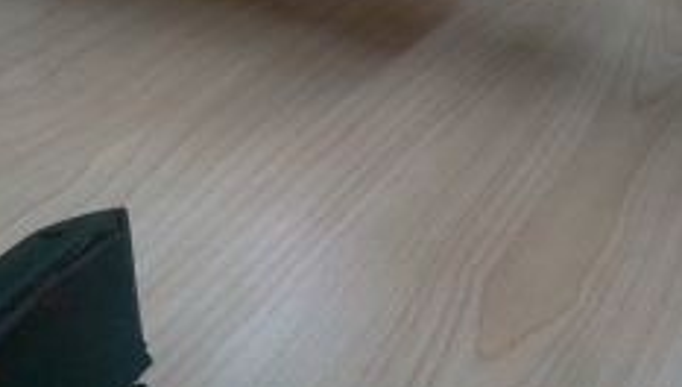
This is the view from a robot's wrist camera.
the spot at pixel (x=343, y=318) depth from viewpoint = 15.9 cm
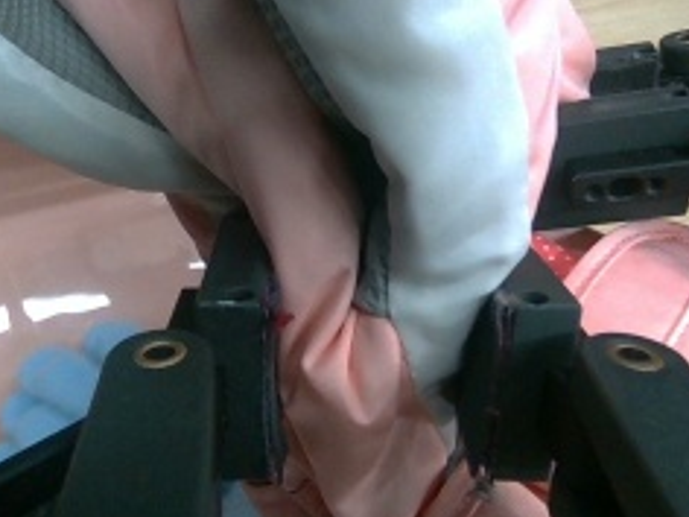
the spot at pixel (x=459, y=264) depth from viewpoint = 8.1 cm
